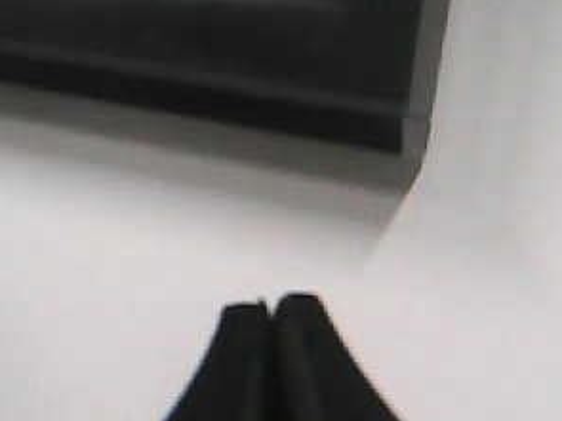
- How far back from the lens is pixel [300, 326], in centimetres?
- 10.5 centimetres, roughly.
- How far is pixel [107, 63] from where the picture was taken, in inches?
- Roughly 18.5 inches from the viewpoint.
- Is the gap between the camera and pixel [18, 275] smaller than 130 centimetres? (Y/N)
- Y
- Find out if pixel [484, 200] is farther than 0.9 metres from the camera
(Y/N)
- N
